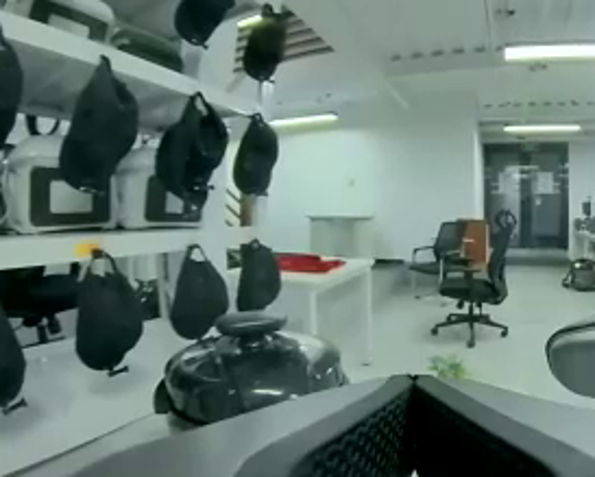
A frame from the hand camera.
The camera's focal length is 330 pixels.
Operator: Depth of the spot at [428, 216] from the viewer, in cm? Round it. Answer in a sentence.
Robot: The spot at [428, 216] appears at a camera distance of 436 centimeters.
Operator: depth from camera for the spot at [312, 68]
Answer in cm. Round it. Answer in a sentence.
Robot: The camera is separated from the spot at [312, 68] by 424 centimeters.
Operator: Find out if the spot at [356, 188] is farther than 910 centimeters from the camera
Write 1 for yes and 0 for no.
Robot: 0
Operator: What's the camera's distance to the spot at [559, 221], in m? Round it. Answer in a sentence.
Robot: From the lens, the spot at [559, 221] is about 3.74 meters away.
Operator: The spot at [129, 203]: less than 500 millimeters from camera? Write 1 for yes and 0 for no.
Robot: 0
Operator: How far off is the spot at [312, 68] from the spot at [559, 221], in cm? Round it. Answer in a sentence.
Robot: The Euclidean distance from the spot at [559, 221] to the spot at [312, 68] measures 418 centimeters.
